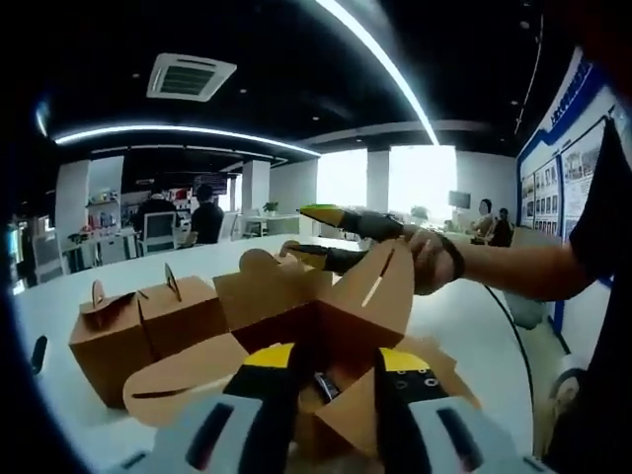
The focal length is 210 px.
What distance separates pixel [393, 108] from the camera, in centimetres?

280.6 centimetres, roughly.

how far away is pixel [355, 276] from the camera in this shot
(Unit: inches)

The depth is 8.4 inches.

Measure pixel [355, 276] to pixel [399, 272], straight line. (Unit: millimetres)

Roughly 47 millimetres.

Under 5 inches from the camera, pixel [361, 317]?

nope

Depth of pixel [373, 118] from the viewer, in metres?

3.307 metres, roughly.

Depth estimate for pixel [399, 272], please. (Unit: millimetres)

Its depth is about 193 millimetres.

